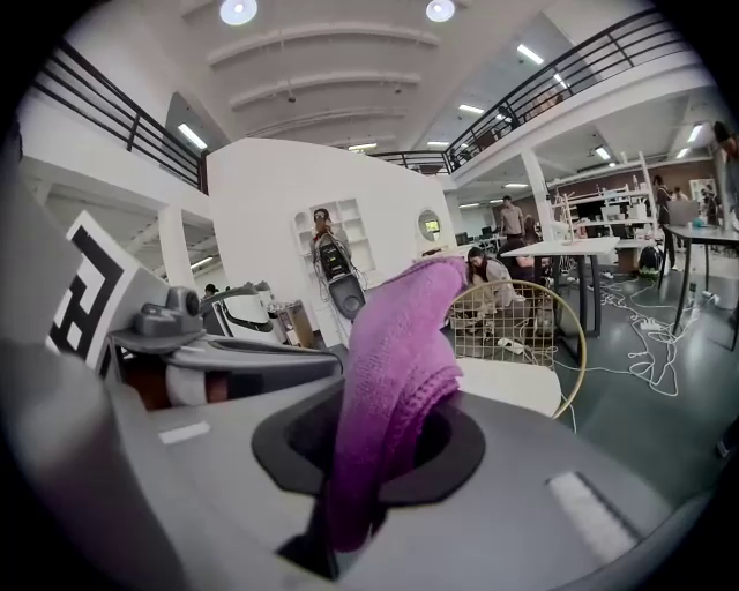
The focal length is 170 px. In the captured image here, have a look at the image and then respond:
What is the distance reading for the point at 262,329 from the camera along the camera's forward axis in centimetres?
139.1

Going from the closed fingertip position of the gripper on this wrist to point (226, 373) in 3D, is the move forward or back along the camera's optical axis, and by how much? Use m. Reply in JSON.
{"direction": "back", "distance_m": 0.037}

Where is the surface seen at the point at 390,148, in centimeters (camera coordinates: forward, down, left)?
(583.2, -582.8, -69.8)

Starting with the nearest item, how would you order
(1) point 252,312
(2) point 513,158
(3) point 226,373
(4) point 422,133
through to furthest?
(3) point 226,373 < (1) point 252,312 < (2) point 513,158 < (4) point 422,133

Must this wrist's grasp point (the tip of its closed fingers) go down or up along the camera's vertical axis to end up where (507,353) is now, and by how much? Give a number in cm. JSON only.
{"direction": "down", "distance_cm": 40.6}

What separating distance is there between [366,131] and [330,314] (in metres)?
6.793

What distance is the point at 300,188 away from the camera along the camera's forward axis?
85.90 inches

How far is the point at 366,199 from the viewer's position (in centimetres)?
241.4

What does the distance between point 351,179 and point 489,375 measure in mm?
2789

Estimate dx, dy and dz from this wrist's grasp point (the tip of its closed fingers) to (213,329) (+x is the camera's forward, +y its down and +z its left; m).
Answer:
(1.034, 0.258, 1.340)

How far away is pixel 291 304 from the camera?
196.5cm

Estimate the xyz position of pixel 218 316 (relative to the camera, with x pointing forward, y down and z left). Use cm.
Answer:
(115.2, 20.1, 127.6)

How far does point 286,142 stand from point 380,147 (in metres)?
5.317

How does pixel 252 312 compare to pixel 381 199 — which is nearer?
pixel 252 312

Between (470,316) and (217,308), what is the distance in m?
2.424

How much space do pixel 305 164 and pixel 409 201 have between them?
1.712 m

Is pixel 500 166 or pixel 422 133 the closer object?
pixel 500 166

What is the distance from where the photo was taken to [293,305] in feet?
6.572

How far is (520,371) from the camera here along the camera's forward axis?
0.459 meters

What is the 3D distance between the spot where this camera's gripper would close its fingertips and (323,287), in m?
1.600

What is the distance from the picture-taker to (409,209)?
262.4 centimetres

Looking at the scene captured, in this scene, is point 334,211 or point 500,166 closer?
point 334,211

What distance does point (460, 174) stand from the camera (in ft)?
13.404

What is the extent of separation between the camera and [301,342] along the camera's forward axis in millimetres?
1981

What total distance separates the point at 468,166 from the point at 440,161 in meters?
1.152

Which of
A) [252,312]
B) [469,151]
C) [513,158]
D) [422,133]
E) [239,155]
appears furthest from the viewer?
[422,133]

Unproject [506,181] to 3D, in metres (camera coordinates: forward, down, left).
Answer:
(4.297, -3.627, -4.340)
